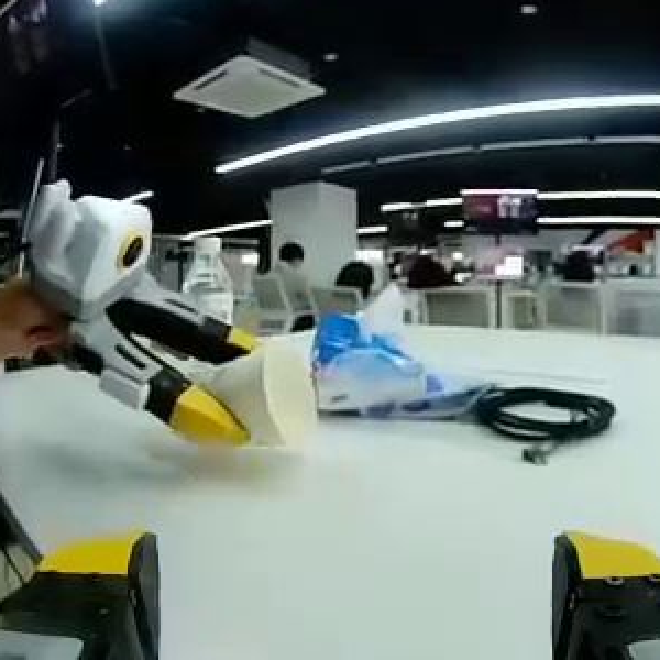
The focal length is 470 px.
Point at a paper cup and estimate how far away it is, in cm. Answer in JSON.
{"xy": [267, 386], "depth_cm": 29.0}
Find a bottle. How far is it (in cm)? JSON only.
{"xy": [207, 287], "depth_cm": 53.0}
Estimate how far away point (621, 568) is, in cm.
8.1
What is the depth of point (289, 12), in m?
2.847
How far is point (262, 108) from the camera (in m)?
4.010
